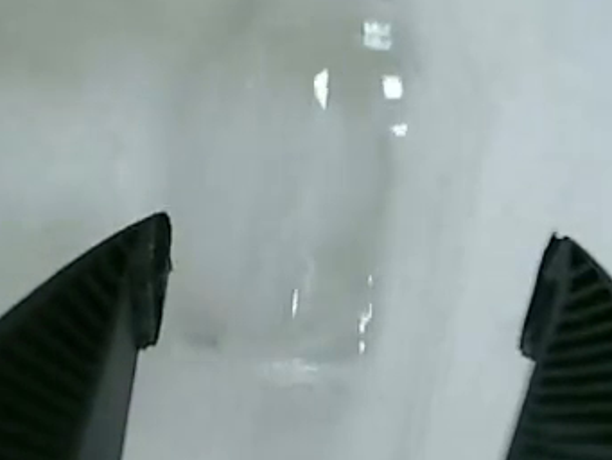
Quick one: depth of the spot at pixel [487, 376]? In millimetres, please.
192 mm
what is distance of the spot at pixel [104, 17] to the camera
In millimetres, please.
155 mm
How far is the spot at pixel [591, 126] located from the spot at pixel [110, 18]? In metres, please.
0.097 m
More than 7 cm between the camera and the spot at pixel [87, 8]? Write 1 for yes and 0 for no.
1
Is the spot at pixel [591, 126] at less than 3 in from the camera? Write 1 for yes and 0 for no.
0
